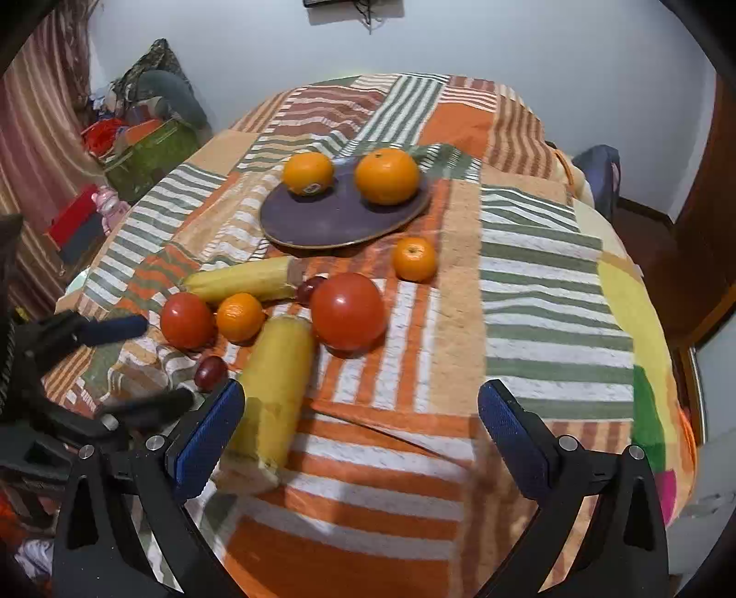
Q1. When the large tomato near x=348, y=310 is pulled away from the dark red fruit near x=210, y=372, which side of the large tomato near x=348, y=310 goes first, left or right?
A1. right

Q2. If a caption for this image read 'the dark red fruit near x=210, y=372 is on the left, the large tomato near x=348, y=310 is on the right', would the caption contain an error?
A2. no

